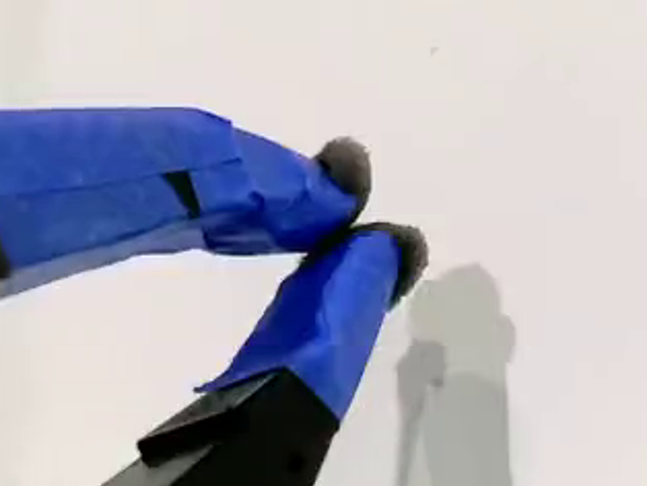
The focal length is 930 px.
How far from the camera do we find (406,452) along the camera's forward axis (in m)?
0.160

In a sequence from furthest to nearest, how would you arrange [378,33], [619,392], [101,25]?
[101,25], [378,33], [619,392]

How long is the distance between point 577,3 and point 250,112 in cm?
8.5

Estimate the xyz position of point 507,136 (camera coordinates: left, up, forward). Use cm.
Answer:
(-3.2, 1.8, 15.9)

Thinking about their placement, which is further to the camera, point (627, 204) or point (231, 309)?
point (231, 309)

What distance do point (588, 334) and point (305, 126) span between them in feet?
0.270

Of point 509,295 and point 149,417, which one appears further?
point 149,417

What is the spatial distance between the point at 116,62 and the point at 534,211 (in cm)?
14.9

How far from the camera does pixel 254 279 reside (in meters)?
0.196

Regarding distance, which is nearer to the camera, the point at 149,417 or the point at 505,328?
the point at 505,328

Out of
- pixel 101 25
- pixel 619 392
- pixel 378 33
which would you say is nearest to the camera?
pixel 619 392

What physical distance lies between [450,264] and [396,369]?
2.1 cm

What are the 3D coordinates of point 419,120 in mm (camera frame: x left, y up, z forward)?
(-18, 23, 175)

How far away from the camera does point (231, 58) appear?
222 millimetres

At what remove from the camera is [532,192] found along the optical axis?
15.3 centimetres

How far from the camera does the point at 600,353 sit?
0.138 m

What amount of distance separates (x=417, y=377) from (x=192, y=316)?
6.3cm

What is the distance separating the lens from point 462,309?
15.8 cm

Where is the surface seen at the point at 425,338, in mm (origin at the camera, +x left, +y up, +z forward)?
(-18, -17, 163)

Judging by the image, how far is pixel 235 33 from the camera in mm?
224

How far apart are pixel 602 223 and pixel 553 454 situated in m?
0.036

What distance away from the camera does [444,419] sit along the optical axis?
0.512 ft

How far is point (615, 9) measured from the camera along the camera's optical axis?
148mm
